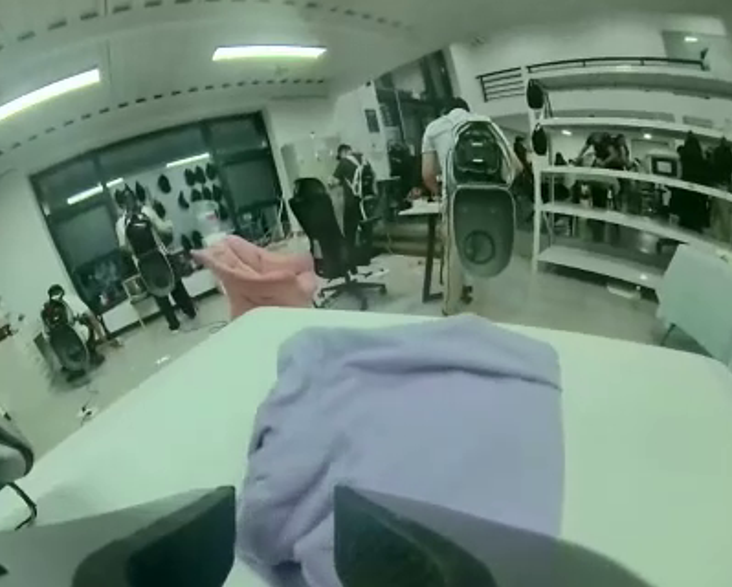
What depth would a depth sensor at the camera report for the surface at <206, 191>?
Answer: Around 3.69 m.
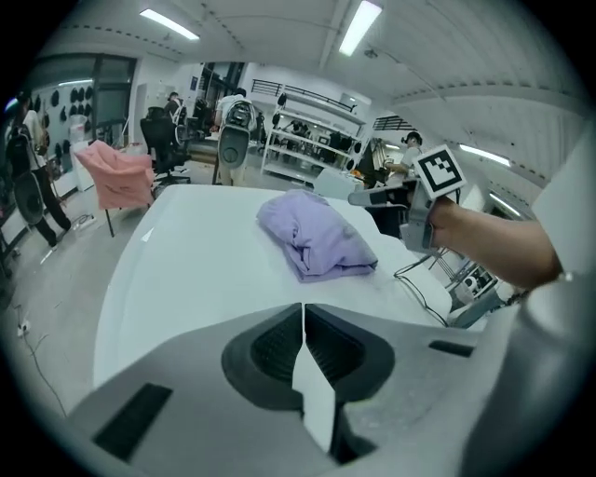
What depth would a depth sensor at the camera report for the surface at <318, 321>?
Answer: Around 0.08 m.
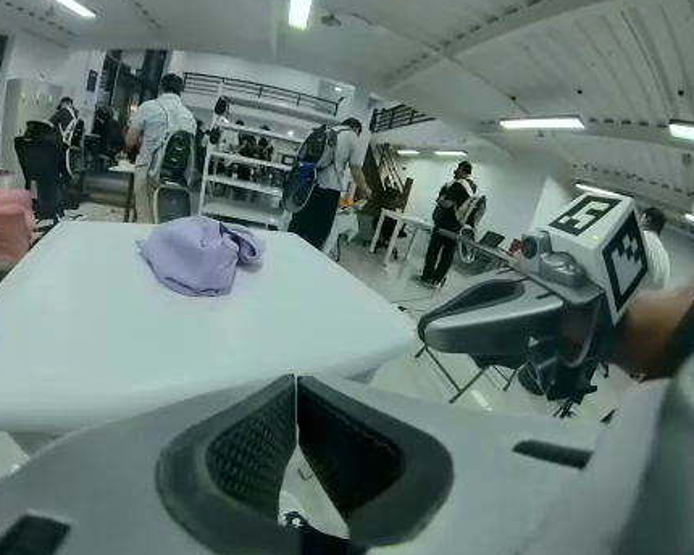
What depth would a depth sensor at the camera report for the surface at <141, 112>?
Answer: Around 0.99 m.
